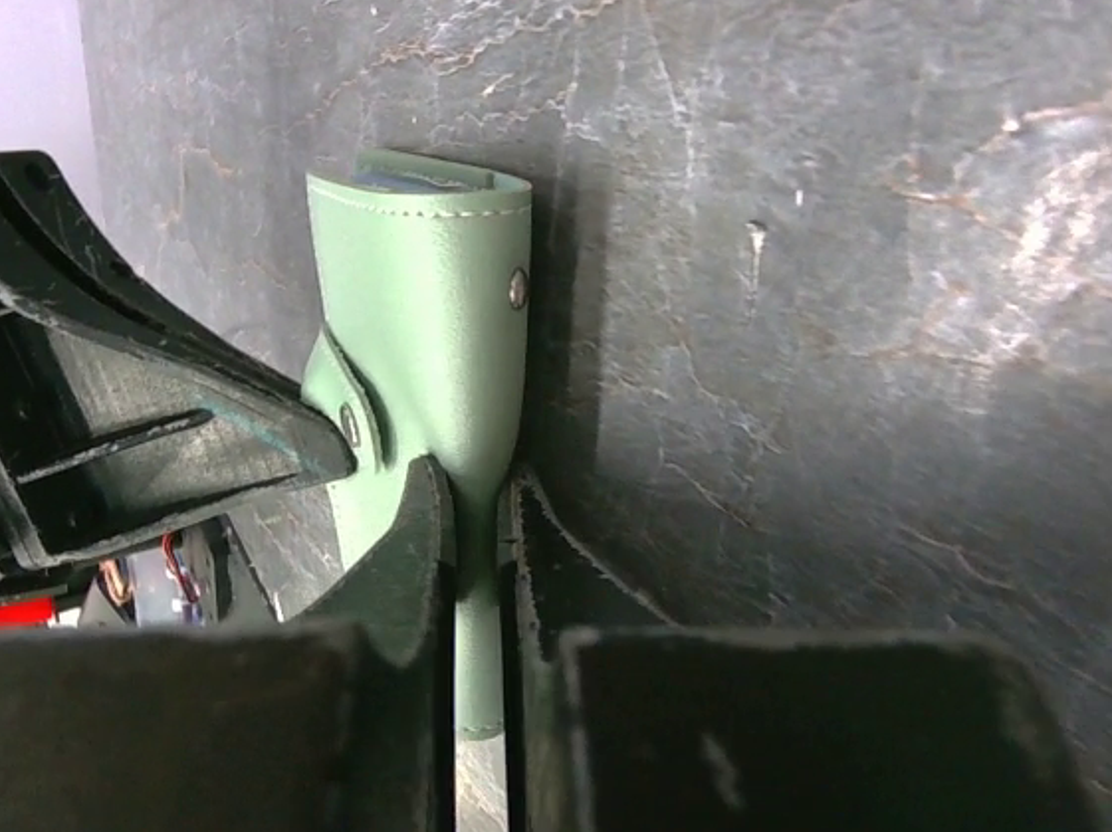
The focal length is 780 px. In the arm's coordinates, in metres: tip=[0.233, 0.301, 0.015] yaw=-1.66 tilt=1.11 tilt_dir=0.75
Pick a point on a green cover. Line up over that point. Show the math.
Green cover: pixel (423, 343)
Spot straight below the gripper: (519, 469)
Gap right in the image: about 0.001 m
Gap up in the image: about 0.028 m
Image right, in the arm's axes = (cos(yaw), sin(yaw)) = (cos(-1.66), sin(-1.66)) = (-0.089, -0.996)
Image up, in the arm's axes = (-sin(yaw), cos(yaw)) = (0.996, -0.089)
Move = gap right * image right + gap up * image up = 0.001 * (-0.089, -0.996) + 0.028 * (0.996, -0.089) = (0.028, -0.003) m
Goal = tip + move = (0.233, 0.301) + (0.028, -0.003) = (0.261, 0.298) m
Distance to move = sqrt(0.028^2 + (-0.003)^2) = 0.028 m
Lined up already (within 0.02 m)? 0.028 >= 0.02, so no
